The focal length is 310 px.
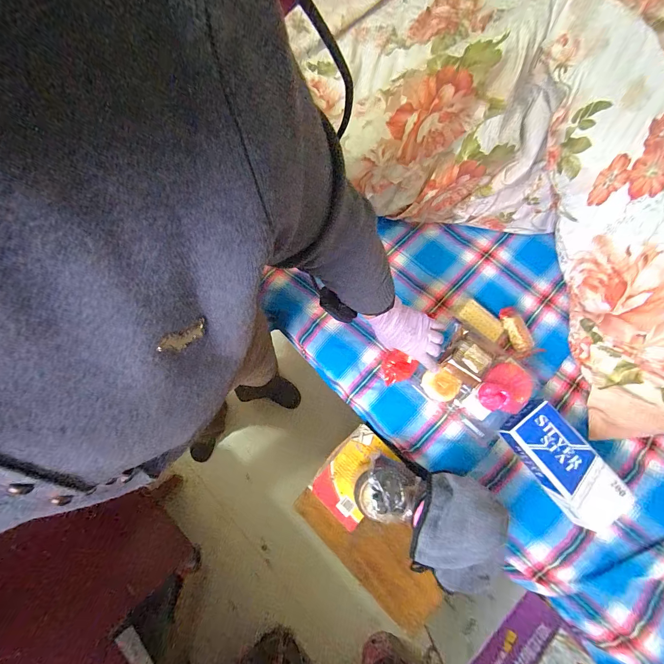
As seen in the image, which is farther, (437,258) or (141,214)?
(437,258)

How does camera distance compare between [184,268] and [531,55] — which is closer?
[184,268]

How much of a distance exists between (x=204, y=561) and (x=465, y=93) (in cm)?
137.2

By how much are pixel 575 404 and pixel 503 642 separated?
512 mm

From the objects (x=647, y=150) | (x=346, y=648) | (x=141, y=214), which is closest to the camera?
(x=141, y=214)

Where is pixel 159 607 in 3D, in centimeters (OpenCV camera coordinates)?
(-49.9, 79.8, 90.2)

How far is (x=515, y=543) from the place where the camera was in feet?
1.85

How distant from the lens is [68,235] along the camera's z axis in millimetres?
114

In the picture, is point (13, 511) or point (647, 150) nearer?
point (13, 511)

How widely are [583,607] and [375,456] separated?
0.42m

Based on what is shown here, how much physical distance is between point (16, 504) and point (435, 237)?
2.476ft

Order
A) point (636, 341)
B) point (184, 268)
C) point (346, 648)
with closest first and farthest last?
point (184, 268) → point (636, 341) → point (346, 648)

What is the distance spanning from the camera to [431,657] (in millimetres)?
923

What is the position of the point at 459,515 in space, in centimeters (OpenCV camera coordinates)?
(19.2, 27.6, 46.9)

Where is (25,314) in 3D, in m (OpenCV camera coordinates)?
(-0.125, -0.007, 0.127)

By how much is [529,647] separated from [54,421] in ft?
2.87

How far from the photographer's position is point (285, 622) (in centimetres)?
97.4

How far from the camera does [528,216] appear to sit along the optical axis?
64.5 centimetres

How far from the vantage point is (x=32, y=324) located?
131 mm

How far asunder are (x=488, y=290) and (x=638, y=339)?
0.835ft

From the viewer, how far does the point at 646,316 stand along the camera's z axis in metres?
0.49

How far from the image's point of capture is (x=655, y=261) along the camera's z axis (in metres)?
0.45

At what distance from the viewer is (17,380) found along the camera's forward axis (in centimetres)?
14.3
